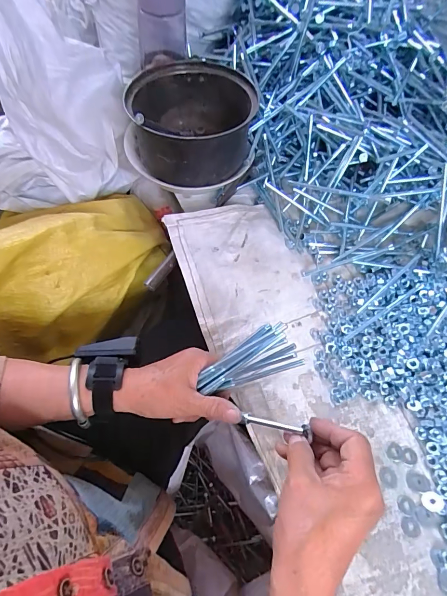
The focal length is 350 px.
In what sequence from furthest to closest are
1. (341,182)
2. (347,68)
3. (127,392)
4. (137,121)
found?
1. (341,182)
2. (347,68)
3. (137,121)
4. (127,392)

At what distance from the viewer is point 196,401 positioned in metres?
0.36

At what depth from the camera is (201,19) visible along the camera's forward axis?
1.651ft

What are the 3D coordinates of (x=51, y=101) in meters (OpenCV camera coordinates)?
(-0.242, -0.276, 0.489)

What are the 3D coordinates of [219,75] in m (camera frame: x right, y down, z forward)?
(-0.006, -0.294, 0.468)

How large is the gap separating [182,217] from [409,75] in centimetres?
37.3

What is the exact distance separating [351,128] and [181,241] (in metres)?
0.29

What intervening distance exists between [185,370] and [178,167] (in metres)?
0.26

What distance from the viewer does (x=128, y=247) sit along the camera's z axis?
500 mm

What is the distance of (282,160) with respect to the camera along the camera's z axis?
22.34 inches

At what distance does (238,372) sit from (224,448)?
0.932ft

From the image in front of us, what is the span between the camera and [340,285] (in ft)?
1.63

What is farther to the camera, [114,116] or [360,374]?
[114,116]

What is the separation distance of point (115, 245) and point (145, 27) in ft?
0.99

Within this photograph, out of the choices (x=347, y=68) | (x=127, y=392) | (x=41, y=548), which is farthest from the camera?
(x=347, y=68)

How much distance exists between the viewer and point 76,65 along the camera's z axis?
474 millimetres

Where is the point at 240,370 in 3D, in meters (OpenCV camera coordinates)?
(0.017, 0.074, 0.366)

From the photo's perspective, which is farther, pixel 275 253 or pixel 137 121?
pixel 275 253

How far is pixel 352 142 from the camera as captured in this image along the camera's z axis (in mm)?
502

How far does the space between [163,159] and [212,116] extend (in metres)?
0.14

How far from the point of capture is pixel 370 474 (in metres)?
0.28

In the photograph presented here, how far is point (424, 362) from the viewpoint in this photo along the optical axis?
0.43 metres

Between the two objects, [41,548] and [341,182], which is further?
[341,182]
